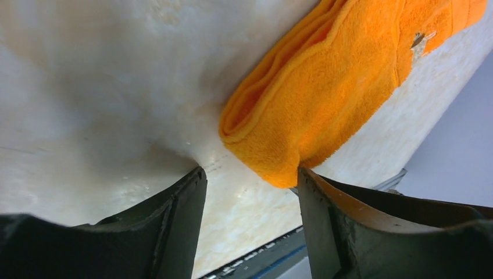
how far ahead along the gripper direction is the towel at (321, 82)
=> 3.7 centimeters
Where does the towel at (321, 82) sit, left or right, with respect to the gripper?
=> right
